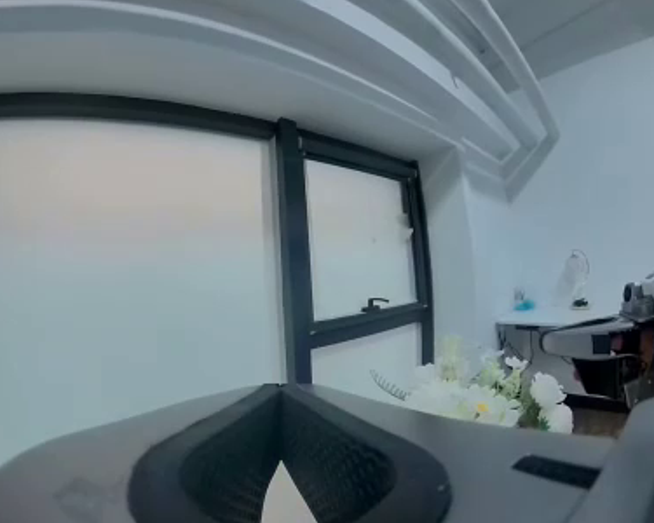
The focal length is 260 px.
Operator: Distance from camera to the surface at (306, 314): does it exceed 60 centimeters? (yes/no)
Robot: yes
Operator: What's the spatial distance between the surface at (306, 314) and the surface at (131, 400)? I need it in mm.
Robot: 672 millimeters
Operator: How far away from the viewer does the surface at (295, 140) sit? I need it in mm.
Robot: 1015 millimeters
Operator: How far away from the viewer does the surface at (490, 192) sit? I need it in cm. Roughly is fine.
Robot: 181 centimeters
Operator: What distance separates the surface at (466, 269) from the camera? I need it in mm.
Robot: 1369 millimeters
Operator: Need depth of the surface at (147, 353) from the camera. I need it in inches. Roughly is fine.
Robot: 27 inches
